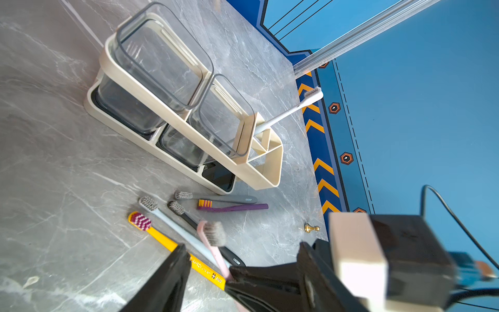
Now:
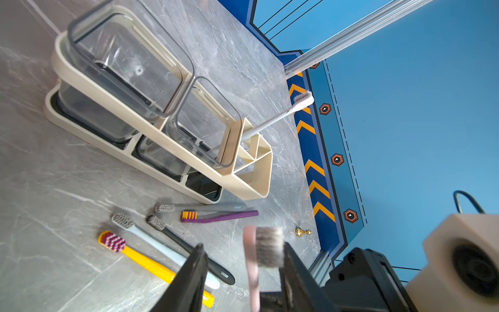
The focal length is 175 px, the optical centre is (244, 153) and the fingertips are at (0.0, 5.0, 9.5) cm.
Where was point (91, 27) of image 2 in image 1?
[131, 31]
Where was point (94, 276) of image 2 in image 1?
[125, 251]
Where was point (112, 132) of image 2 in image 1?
[139, 125]
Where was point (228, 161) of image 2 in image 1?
[243, 151]
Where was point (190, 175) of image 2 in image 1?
[206, 166]
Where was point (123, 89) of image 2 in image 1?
[156, 84]
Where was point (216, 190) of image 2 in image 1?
[229, 182]
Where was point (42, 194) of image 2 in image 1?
[83, 176]
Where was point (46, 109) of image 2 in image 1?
[87, 103]
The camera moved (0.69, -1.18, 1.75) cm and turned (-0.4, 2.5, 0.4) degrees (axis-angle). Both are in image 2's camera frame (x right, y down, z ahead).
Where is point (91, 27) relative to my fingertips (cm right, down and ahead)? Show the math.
Match in image 1: (131, 31)
Lens distortion: small
Without the rotation = (131, 31) rotated by (0.4, -2.5, -0.4) degrees = (118, 26)
Shift in x = 118 - 91 = 27 px
Pixels from centre = 118 - 244 = -126 px
Depth = (focal length * move right - pixels from centre * move ahead) / shift = (175 * 0.69 - (-126) * 1.75) / 27 = (120.75 - (-220.5)) / 27 = 341.25 / 27 = 12.6 cm
Right of the camera: about -11.0 cm
Down from the camera: about -8.5 cm
From the fingertips = (right, down, depth) - fingertips = (-11.0, -8.5, 12.6) - (0.0, 5.0, 9.5) = (-11.0, -13.5, 3.1) cm
Between the fingers? no
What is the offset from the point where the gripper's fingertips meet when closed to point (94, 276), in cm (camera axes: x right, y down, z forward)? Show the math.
Match in image 1: (125, 251)
Lens distortion: small
Without the rotation = (125, 251) rotated by (0.4, -2.5, -0.4) degrees = (115, 253)
Shift in y = 253 - 276 = -23 px
Pixels from centre = 253 - 153 = 100 px
Depth = (focal length * move down - pixels from centre * move ahead) / shift = (175 * (-1.18) - 100 * 1.75) / (-23) = (-206.5 - 175) / (-23) = -381.5 / (-23) = 16.6 cm
Right of the camera: about -14.2 cm
Down from the camera: about 11.0 cm
From the fingertips = (right, down, depth) - fingertips = (-14.2, 11.0, 16.6) - (0.0, 5.0, 9.5) = (-14.2, 6.0, 7.1) cm
Between the fingers? no
